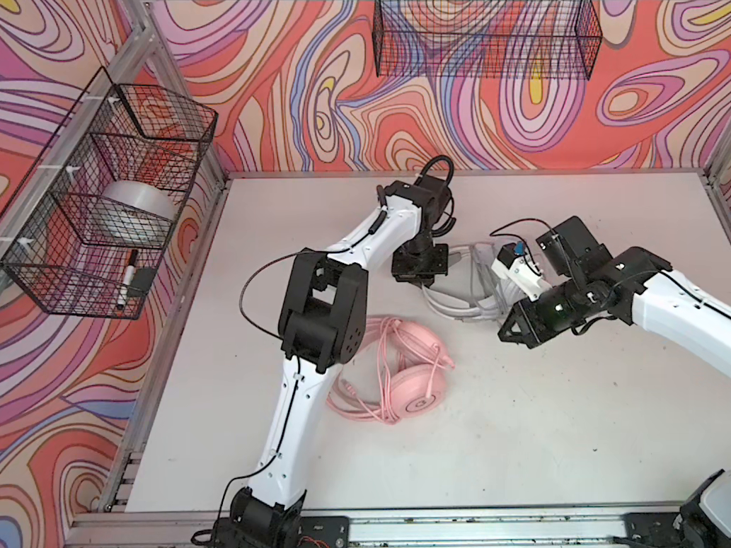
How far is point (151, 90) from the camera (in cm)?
84.0
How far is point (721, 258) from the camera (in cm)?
110.4
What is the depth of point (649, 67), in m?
1.091
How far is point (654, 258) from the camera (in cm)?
60.4
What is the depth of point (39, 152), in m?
0.672
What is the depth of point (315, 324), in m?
0.624
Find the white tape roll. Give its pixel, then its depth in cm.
(127, 212), 71.0 cm
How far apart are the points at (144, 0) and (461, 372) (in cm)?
87.0
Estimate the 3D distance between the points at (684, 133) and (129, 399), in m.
1.274
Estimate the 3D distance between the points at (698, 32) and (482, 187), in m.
0.555
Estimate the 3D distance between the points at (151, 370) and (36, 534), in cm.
30.8
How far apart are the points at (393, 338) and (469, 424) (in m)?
0.190
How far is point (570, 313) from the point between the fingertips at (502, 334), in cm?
14.5
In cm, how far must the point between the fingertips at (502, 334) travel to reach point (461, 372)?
16.2
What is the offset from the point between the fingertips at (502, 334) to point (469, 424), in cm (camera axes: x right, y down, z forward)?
-4.9, 16.0, 5.3
